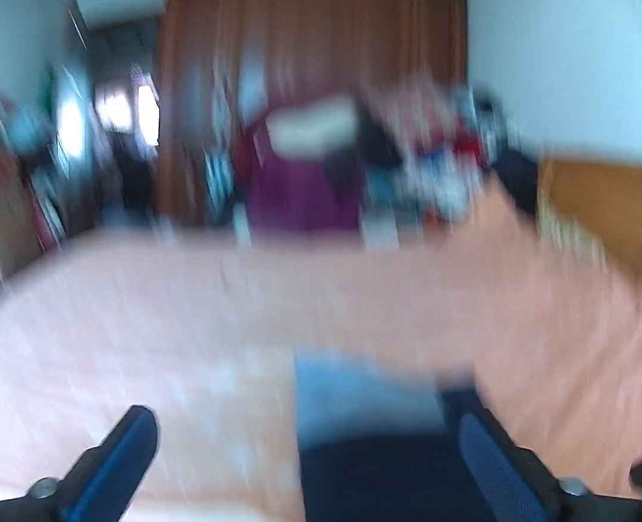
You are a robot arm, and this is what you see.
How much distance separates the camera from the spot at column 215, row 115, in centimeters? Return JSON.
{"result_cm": 213.2}
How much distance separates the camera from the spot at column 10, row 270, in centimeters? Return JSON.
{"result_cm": 137.2}
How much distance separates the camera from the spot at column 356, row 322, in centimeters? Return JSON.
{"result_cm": 76.4}
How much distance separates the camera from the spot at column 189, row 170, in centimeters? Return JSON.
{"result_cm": 219.2}
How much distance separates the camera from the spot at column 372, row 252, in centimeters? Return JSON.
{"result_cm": 129.4}
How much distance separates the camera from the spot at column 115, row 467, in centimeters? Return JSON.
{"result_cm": 7.1}
